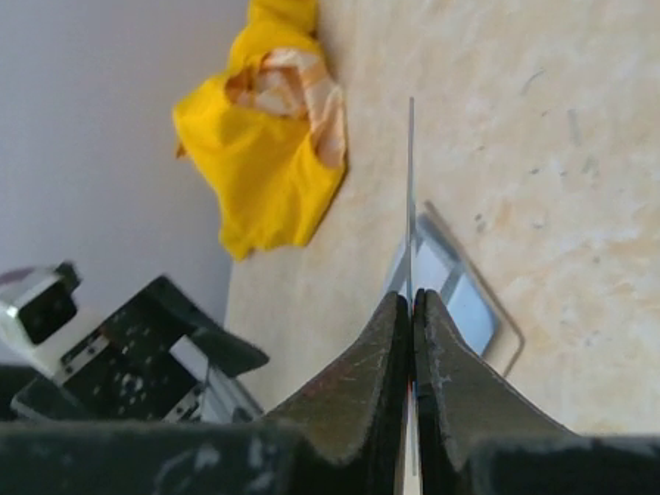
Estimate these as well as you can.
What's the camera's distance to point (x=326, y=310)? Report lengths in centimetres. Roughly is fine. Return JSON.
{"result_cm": 66}
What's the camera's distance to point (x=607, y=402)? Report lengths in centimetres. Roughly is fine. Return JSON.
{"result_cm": 31}
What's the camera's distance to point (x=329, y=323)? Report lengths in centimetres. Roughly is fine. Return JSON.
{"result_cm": 65}
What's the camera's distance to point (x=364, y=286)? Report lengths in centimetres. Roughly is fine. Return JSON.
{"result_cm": 58}
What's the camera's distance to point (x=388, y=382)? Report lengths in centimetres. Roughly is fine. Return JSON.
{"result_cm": 9}
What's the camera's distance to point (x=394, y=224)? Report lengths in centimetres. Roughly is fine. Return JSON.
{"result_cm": 54}
